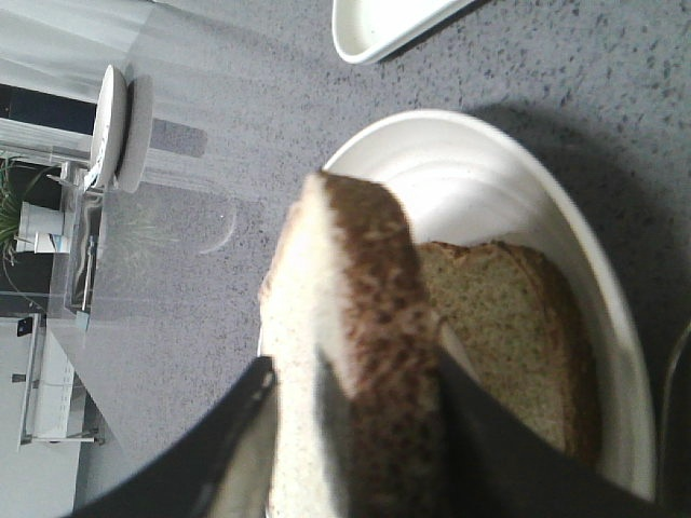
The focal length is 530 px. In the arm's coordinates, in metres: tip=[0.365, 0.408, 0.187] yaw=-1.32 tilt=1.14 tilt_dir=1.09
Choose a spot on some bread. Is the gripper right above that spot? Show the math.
Bread: at (504, 299)
Going straight down, the gripper lands at: (355, 392)
Offset right in the picture ≈ 0.002 m
Offset up in the picture ≈ 0.024 m
Picture right, in the arm's axes = (cos(yaw), sin(yaw)) = (cos(-1.32), sin(-1.32)) = (0.248, -0.969)
Picture up, in the arm's axes = (-sin(yaw), cos(yaw)) = (0.969, 0.248)
Move = offset right × picture right + offset up × picture up = 0.002 × (0.248, -0.969) + 0.024 × (0.969, 0.248) = (0.024, 0.004) m
Target = tip + move = (0.365, 0.408) + (0.024, 0.004) = (0.389, 0.412) m
Length of the move = √(0.024² + 0.004²) = 0.024 m
Lined up (within 0.02 m)? 0.024 ≥ 0.02, so no
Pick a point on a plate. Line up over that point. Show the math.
Plate: at (469, 188)
Going straight down, the gripper lands at: (355, 392)
Offset right in the picture ≈ -0.017 m (as if seen from straight overhead; perspective puts the point's pixel right of the landing spot)
Offset up in the picture ≈ 0.066 m
Picture right, in the arm's axes = (cos(yaw), sin(yaw)) = (cos(-1.32), sin(-1.32)) = (0.248, -0.969)
Picture up, in the arm's axes = (-sin(yaw), cos(yaw)) = (0.969, 0.248)
Move = offset right × picture right + offset up × picture up = -0.017 × (0.248, -0.969) + 0.066 × (0.969, 0.248) = (0.060, 0.033) m
Target = tip + move = (0.365, 0.408) + (0.060, 0.033) = (0.425, 0.441) m
Length of the move = √(0.060² + 0.033²) = 0.068 m
Lined up already (within 0.02 m)? 0.068 ≥ 0.02, so no
